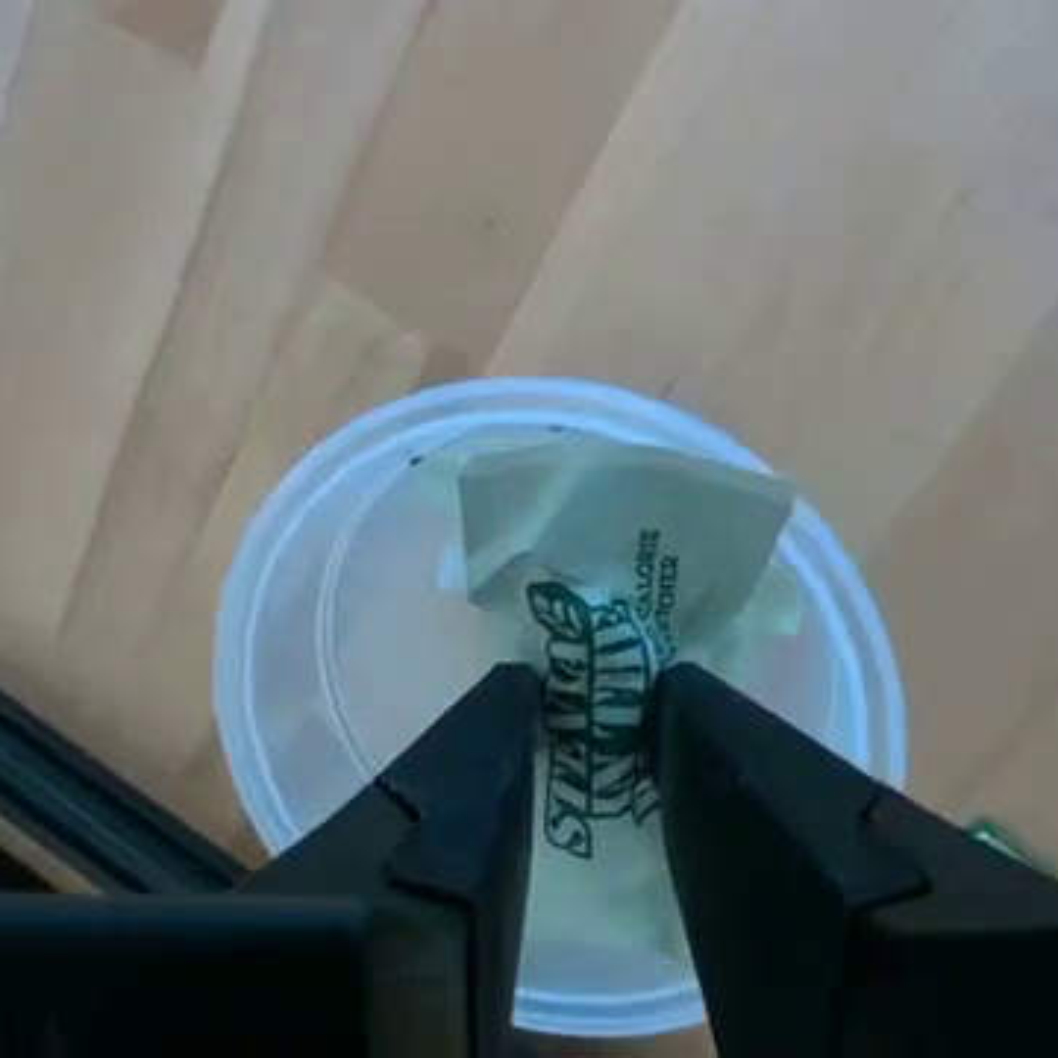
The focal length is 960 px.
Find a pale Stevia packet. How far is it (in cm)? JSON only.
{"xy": [621, 533], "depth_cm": 10.0}
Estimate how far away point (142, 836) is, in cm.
27.3
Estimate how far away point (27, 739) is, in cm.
28.0
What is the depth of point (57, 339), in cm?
25.1
